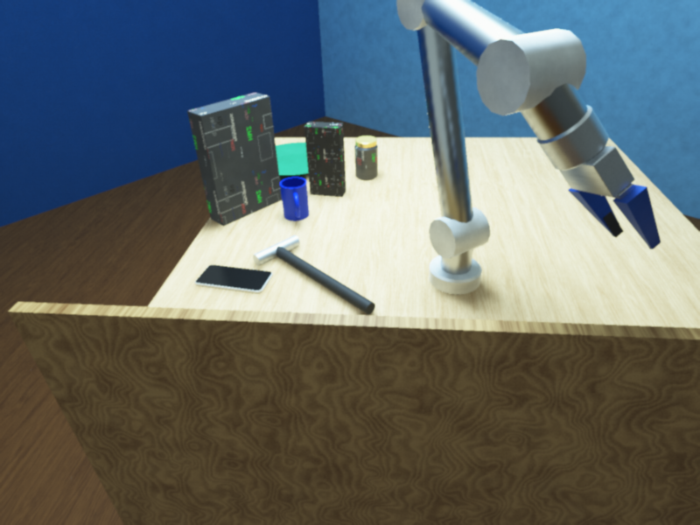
### How much deeper does the jar located at column 366, row 157 sit in the image than the hammer located at column 312, row 272?
a: 20.0 centimetres b: 37.0 centimetres
b: 37.0 centimetres

### Estimate the distance from the camera to the point at column 275, row 318.
a: 30.3 centimetres b: 60.0 centimetres c: 7.7 centimetres d: 15.3 centimetres
b: 60.0 centimetres

### How far is the point at column 619, row 205 from where the picture was taken?
a: 28.2 centimetres b: 111.3 centimetres c: 56.0 centimetres
c: 56.0 centimetres

### What's the camera-distance offset of the point at column 47, row 518 beyond the box located at column 236, row 156?
a: 128.9 centimetres b: 24.2 centimetres c: 42.3 centimetres d: 73.8 centimetres
c: 42.3 centimetres

### What's the camera's distance to the point at column 626, row 207?
a: 12.3 centimetres b: 116.4 centimetres c: 26.1 centimetres d: 55.1 centimetres
d: 55.1 centimetres

